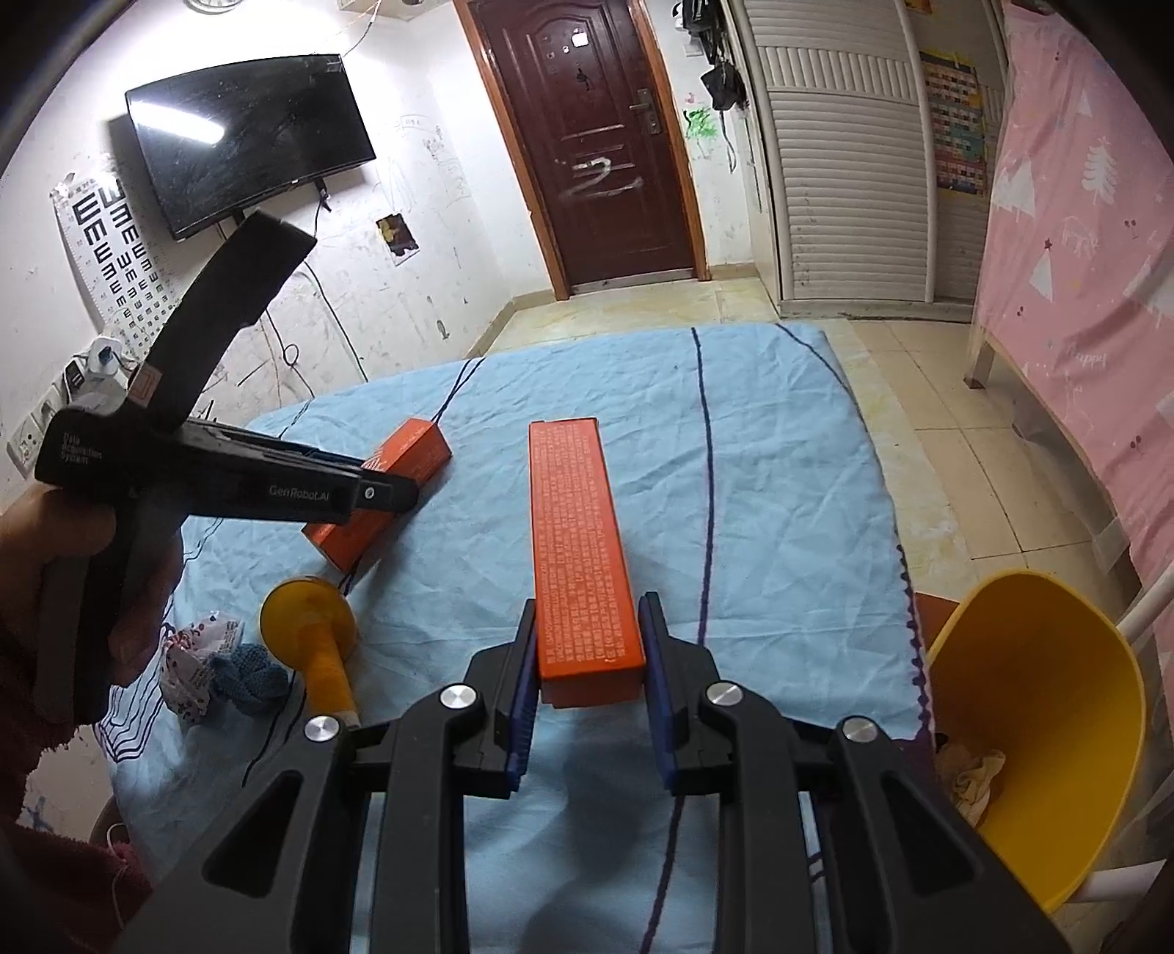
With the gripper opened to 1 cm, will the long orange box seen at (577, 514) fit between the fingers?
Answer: No
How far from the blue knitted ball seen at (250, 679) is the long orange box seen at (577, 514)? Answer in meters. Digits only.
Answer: 0.154
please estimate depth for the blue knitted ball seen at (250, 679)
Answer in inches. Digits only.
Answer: 5.4
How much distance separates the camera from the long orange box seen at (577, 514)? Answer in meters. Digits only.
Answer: 0.125
